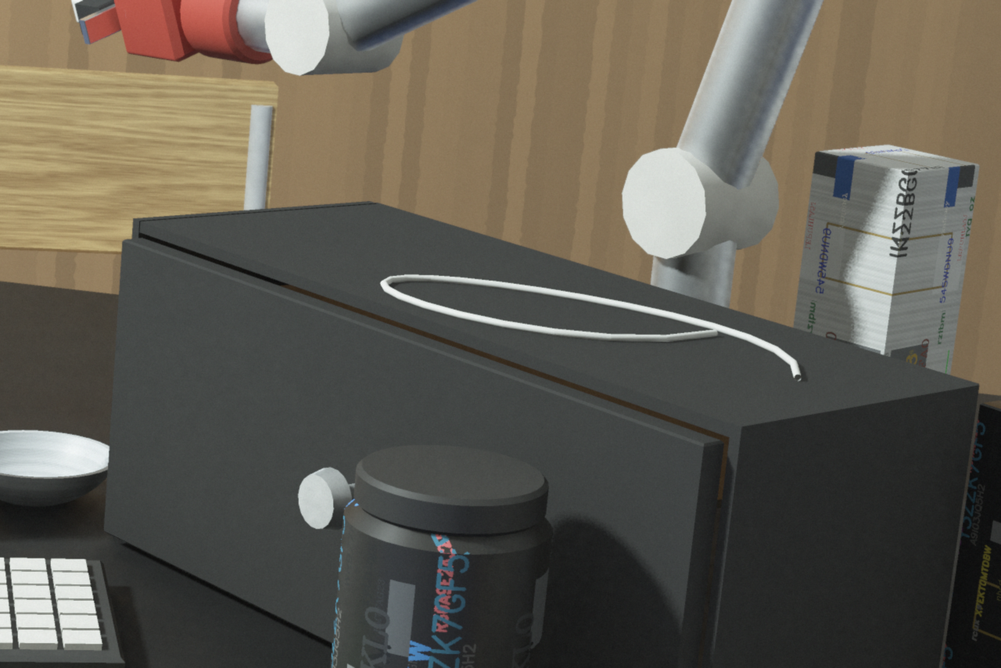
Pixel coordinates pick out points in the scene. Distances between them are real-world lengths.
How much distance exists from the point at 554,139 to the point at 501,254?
3.23 m

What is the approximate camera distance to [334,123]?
438.1 cm

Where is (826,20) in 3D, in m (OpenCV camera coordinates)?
(0.575, -0.553, 4.553)

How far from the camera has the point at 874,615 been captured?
108.5cm

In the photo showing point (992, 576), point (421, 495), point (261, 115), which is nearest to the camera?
point (421, 495)

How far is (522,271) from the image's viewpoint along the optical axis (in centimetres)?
123.8

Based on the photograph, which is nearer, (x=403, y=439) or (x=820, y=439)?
(x=820, y=439)

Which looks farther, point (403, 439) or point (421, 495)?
point (403, 439)

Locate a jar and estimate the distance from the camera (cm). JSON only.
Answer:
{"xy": [443, 562], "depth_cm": 96.9}

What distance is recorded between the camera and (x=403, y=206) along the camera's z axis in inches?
175.07

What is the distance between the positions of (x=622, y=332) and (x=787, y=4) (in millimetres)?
332

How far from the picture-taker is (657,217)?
4.753 ft

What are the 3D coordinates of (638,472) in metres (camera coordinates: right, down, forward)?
(0.055, 0.055, 1.020)

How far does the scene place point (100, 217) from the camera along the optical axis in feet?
11.07

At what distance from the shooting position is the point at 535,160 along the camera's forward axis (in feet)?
14.71

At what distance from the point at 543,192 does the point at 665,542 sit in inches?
138.02

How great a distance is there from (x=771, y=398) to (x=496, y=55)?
341.7cm

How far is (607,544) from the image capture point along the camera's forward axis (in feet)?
3.40
